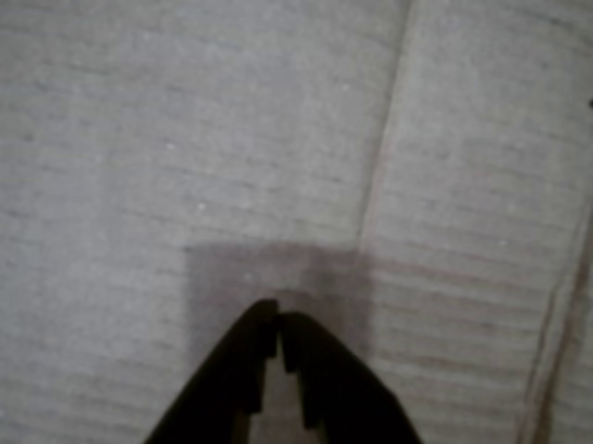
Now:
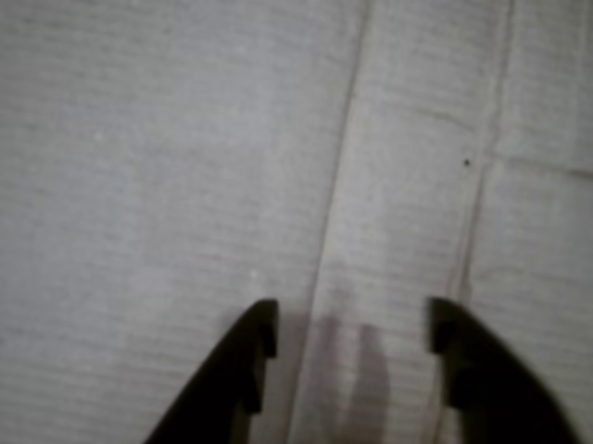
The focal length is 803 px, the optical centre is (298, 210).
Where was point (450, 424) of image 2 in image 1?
out of view
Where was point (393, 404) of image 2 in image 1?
out of view
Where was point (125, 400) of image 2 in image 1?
out of view
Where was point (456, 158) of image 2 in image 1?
[577, 92]
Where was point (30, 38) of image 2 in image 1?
out of view
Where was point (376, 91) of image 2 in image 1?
out of view
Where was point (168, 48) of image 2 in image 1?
out of view
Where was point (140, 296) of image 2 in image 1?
[75, 306]
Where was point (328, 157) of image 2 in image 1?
[372, 90]
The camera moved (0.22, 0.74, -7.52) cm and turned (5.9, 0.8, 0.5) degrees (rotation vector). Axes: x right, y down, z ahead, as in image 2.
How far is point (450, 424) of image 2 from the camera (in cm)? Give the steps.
Match in image 1: out of view, so can't triangulate
Depth ~ 20.9 cm
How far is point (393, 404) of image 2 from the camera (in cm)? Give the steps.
Match in image 1: out of view, so can't triangulate
Depth ~ 20.7 cm
